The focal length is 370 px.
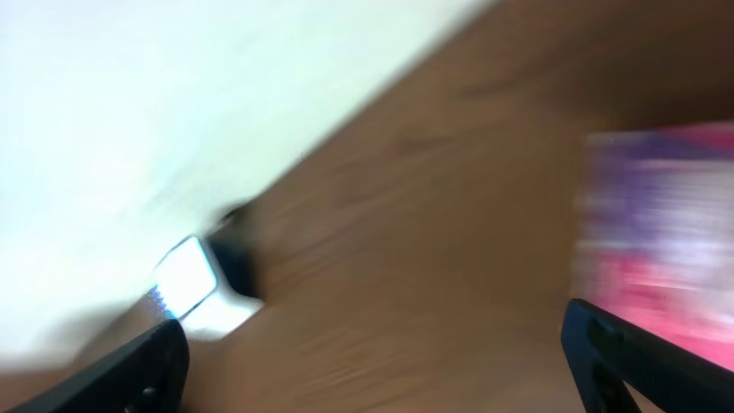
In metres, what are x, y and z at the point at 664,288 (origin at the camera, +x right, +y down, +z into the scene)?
(0.148, 0.041, 0.181)

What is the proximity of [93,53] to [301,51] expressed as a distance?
0.550 ft

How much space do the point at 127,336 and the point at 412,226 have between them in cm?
72.0

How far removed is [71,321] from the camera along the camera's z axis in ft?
2.53

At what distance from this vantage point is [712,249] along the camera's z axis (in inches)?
6.65

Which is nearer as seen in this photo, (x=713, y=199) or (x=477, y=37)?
(x=713, y=199)

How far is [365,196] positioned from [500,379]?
0.21 m

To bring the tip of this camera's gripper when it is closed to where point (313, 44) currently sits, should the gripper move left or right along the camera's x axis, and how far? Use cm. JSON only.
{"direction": "left", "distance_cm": 4.6}

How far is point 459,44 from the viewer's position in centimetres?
36.5

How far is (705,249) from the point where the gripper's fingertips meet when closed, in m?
0.18

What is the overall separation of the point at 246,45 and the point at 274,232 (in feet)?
0.83

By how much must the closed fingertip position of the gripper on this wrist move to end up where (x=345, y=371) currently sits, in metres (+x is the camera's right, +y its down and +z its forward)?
(-0.018, 0.133, 0.280)

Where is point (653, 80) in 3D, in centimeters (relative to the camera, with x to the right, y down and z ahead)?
(19.7, -8.5, 25.1)

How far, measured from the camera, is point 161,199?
48.5cm

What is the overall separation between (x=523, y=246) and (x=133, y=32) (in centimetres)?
34.7

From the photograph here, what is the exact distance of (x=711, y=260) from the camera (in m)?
0.17

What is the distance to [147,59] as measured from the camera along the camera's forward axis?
312 mm

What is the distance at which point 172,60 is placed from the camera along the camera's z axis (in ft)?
1.05

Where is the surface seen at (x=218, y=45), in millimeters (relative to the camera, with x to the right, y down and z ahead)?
(-125, -137, 318)

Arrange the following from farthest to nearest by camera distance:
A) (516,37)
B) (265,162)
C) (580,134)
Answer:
(265,162)
(516,37)
(580,134)

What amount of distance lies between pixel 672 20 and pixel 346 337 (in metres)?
0.37

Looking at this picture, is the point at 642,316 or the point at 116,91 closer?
the point at 642,316

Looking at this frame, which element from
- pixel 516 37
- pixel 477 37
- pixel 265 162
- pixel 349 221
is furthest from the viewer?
pixel 265 162

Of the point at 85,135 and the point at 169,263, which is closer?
the point at 85,135

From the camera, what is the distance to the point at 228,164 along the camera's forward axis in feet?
1.51

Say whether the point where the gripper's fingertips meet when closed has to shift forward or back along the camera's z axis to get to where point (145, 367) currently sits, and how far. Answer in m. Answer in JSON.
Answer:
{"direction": "back", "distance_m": 0.018}

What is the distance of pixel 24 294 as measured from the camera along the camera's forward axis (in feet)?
2.02
